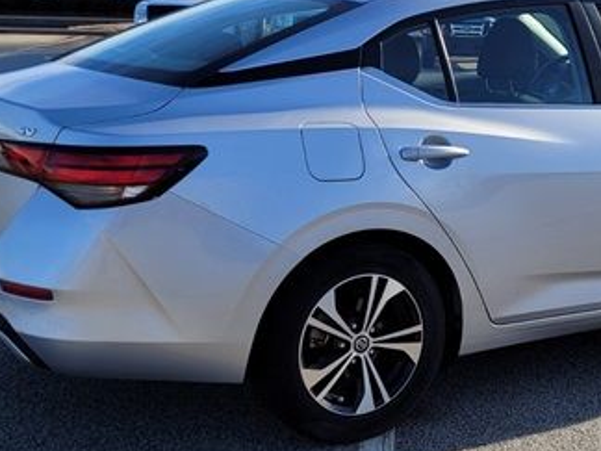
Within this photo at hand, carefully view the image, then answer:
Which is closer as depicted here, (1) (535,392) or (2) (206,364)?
(2) (206,364)

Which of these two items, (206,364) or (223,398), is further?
(223,398)

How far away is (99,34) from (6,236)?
3006 centimetres

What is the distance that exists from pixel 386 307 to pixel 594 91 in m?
1.26

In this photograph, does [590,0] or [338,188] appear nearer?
[338,188]

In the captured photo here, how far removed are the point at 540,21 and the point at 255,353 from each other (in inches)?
68.6

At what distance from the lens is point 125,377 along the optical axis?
3.76m

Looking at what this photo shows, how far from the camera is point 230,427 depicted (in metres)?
4.18

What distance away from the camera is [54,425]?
13.8 ft

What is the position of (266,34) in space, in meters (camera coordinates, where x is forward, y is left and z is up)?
(4.10, 0.12, 0.69)

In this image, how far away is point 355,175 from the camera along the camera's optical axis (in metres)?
3.77

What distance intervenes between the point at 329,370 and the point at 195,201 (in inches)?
30.8

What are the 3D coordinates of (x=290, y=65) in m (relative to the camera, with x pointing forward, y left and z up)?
(3.89, 0.03, 0.54)

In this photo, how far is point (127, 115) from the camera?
12.0 feet

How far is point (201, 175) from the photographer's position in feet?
11.8

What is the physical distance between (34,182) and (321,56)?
1.05 meters

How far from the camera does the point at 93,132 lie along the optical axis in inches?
141

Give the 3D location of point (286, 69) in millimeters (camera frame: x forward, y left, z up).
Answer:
(3882, 46, 530)

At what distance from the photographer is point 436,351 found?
4.07 meters

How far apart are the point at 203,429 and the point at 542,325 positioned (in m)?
1.33

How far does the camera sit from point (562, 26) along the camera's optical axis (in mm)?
4436
